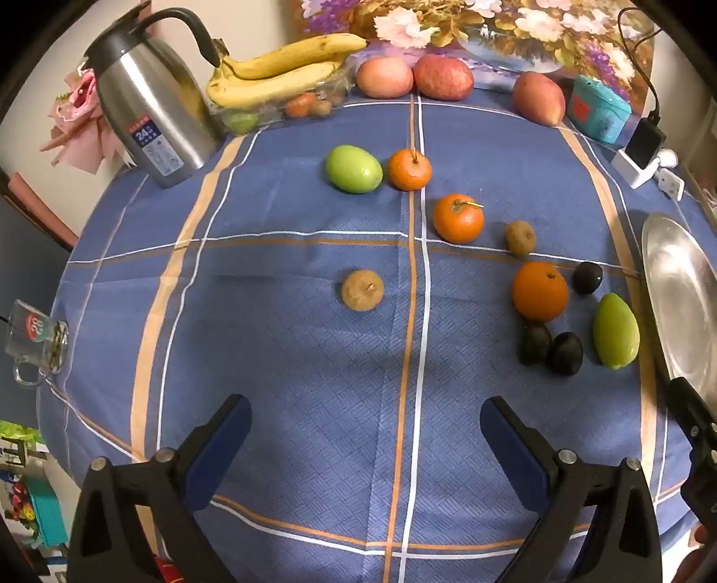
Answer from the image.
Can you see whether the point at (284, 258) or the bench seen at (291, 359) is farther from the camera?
The point at (284, 258).
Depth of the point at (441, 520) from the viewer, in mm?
Approximately 127 millimetres.
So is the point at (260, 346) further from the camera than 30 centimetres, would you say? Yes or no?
No.
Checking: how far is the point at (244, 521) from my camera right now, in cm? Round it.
Approximately 14 centimetres.
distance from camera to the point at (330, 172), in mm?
Approximately 204 millimetres.
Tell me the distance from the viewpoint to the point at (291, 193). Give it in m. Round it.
Approximately 0.23 metres.
